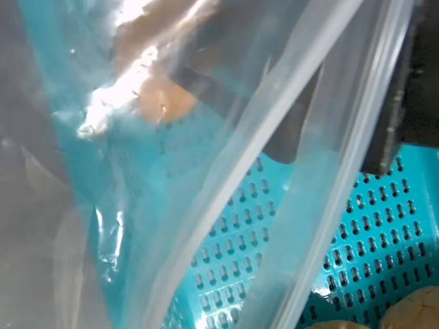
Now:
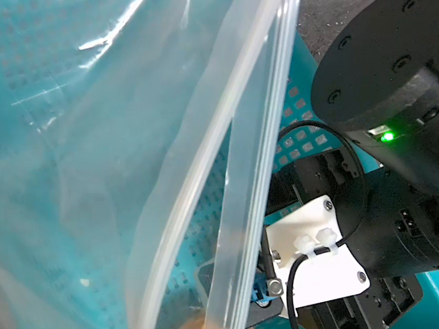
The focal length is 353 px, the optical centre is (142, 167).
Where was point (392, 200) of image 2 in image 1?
moved
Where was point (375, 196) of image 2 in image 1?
moved
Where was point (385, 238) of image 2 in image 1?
moved
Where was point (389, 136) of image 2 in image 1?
moved
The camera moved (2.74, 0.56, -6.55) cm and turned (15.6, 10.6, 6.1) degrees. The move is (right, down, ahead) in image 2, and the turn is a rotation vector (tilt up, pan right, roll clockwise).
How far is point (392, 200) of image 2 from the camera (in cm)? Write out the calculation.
Same point in image 1: it moved, so can't triangulate
Depth ≈ 17.8 cm
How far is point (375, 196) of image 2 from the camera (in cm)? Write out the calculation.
Same point in image 1: it moved, so can't triangulate
Depth ≈ 18.5 cm
